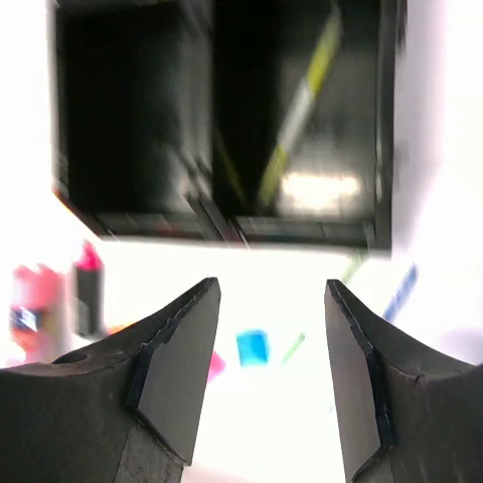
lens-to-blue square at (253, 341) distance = 12.7 inches
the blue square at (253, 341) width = 1.0 inches
